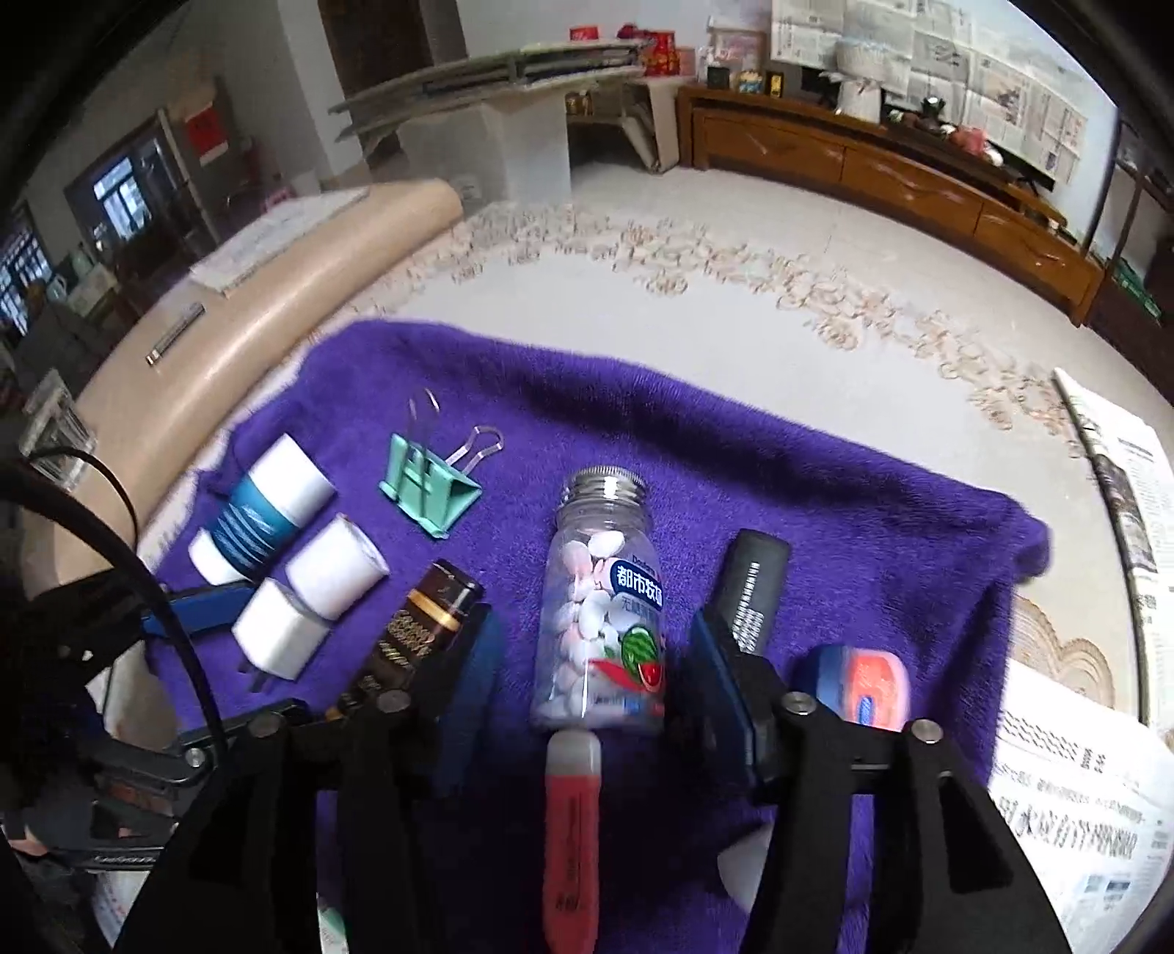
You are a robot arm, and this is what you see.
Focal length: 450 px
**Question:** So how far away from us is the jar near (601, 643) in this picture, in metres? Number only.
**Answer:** 0.123

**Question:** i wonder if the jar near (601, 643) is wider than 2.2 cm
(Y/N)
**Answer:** Y

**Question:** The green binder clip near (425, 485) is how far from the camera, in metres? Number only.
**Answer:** 0.167

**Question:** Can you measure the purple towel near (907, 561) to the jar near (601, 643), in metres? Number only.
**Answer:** 0.112

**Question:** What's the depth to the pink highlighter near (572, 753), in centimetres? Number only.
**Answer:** 11.5

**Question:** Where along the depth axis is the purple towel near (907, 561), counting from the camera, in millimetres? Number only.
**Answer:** 134

